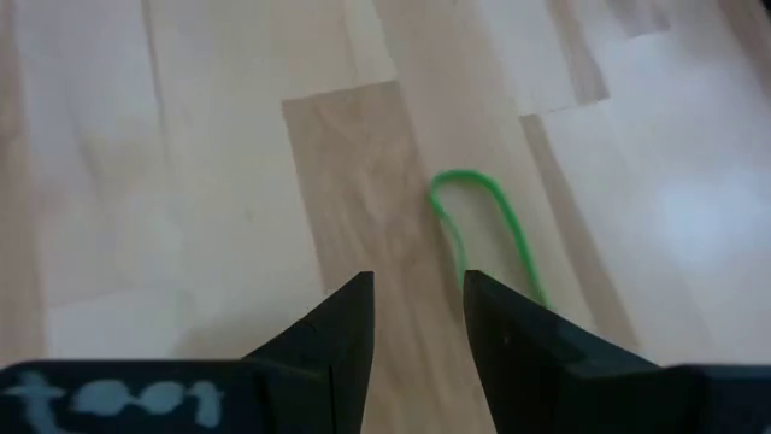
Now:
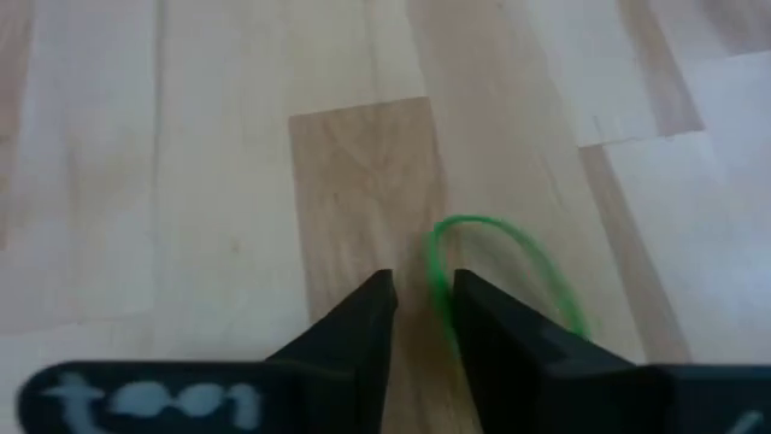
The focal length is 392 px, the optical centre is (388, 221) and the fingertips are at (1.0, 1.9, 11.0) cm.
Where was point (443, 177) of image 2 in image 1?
[416, 147]
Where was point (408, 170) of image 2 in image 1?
[387, 143]
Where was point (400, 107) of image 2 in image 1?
[375, 90]
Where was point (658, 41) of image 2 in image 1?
[575, 29]
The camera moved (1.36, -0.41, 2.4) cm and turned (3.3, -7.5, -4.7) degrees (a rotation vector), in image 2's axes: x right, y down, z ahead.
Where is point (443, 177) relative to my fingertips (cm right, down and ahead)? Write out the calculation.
Match in image 1: (416, 147)
Lens distortion: small
With the camera's turn undone = (416, 147) rotated by (-3.3, 7.5, 4.7) degrees = (473, 174)
Parallax in x = 473 - 443 = 30 px
Pixels from centre = 473 - 388 = 85 px
Depth = (focal length * move right - pixels from centre * move ahead) / parallax = (392 * 1.36 - 85 * 2.4) / 30 = (533.12 - 204) / 30 = 329.12 / 30 = 11.0 cm
Right of the camera = (x - centre x) * depth / focal length = (443 - 388) * 11.0 / 392 = 1.5 cm
Down from the camera = (y - centre y) * depth / focal length = (177 - 221) * 11.0 / 392 = -1.2 cm
Offset = (right, down, depth) - fingertips = (1.5, -1.2, 11.0) - (1.0, 1.9, 11.0) = (0.5, -3.1, 0.0) cm
Between the fingers? no
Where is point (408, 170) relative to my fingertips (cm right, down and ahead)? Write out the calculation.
Match in image 1: (387, 143)
Lens distortion: small
With the camera's turn undone = (387, 143) rotated by (-3.3, 7.5, 4.7) degrees = (444, 168)
Parallax in x = 444 - 408 = 36 px
Pixels from centre = 444 - 388 = 56 px
Depth = (focal length * move right - pixels from centre * move ahead) / parallax = (392 * 1.36 - 56 * 2.4) / 36 = (533.12 - 134.4) / 36 = 398.72 / 36 = 11.1 cm
Right of the camera = (x - centre x) * depth / focal length = (408 - 388) * 11.1 / 392 = 0.6 cm
Down from the camera = (y - centre y) * depth / focal length = (170 - 221) * 11.1 / 392 = -1.4 cm
Offset = (right, down, depth) - fingertips = (0.6, -1.4, 11.1) - (1.0, 1.9, 11.0) = (-0.4, -3.3, 0.1) cm
Between the fingers? no
